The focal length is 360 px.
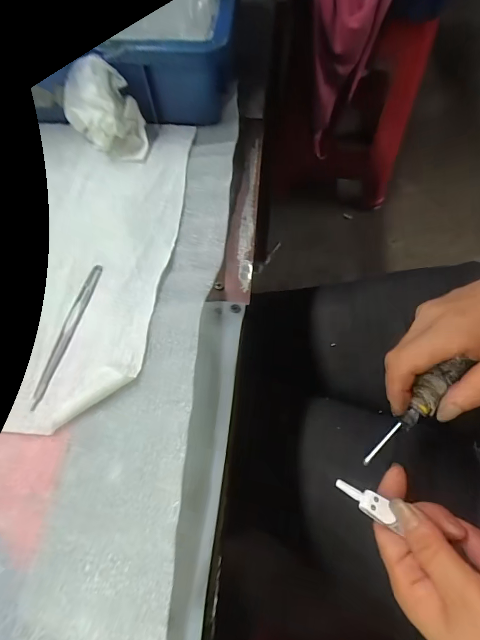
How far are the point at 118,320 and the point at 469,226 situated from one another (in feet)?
5.797

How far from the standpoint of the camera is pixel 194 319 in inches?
8.84

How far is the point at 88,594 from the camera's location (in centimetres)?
17.8

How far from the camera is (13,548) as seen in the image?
0.195 m

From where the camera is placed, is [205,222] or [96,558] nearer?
[96,558]

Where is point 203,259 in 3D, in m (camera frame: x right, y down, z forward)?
(-0.028, -0.046, 0.271)

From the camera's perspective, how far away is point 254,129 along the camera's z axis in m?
0.343

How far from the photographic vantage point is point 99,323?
0.825 ft

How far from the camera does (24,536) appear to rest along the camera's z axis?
0.196 meters

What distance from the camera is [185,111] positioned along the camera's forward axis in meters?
0.334

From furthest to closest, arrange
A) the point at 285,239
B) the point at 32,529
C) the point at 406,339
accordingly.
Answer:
the point at 285,239
the point at 406,339
the point at 32,529

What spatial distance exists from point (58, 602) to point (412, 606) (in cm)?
19.7

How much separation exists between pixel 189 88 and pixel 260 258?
87.2 cm

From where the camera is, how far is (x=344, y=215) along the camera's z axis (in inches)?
44.35

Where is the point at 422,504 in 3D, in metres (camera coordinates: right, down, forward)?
(0.125, 0.126, 0.243)

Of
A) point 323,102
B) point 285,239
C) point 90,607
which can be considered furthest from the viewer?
point 285,239

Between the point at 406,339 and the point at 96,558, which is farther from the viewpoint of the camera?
the point at 406,339

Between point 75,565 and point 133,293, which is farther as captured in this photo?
point 133,293

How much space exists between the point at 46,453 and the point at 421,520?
23.6cm

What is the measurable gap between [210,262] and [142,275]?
52 mm

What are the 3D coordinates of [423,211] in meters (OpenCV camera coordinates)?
(0.747, -0.441, 1.450)

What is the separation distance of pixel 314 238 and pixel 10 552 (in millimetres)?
1107

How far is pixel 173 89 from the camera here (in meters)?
0.312
